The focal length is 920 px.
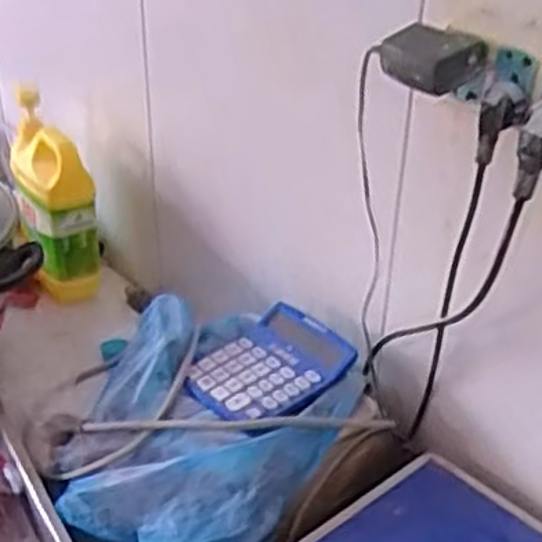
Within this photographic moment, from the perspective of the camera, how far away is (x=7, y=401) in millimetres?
1057

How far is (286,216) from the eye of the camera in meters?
1.441

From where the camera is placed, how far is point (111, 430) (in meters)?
0.888

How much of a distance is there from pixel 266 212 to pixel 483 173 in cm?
73.8

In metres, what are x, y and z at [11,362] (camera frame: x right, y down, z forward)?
(-0.346, 0.123, 1.207)

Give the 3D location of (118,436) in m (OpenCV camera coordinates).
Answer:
(-0.150, 0.162, 0.883)

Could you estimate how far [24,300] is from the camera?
4.015ft

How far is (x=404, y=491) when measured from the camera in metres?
0.857

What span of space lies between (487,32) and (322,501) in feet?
1.415

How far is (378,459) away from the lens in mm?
902

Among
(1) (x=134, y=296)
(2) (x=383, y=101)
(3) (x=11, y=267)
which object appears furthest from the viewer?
(1) (x=134, y=296)

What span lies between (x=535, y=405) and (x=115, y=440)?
0.401 m

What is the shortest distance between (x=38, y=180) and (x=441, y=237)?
57.9 centimetres

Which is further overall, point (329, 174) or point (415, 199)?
point (329, 174)

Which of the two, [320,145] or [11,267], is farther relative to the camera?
[320,145]

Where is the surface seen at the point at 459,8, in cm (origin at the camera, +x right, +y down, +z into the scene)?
(14.9, -20.5, 75.6)

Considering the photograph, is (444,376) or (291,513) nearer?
(291,513)

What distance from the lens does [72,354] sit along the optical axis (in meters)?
1.156

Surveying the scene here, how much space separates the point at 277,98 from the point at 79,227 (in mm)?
366

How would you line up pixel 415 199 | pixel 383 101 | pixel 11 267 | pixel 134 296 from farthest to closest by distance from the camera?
1. pixel 134 296
2. pixel 11 267
3. pixel 415 199
4. pixel 383 101

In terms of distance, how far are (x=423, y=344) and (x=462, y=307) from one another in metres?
0.102

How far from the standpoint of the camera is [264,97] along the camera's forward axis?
4.439ft

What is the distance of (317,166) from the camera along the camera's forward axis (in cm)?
140.4
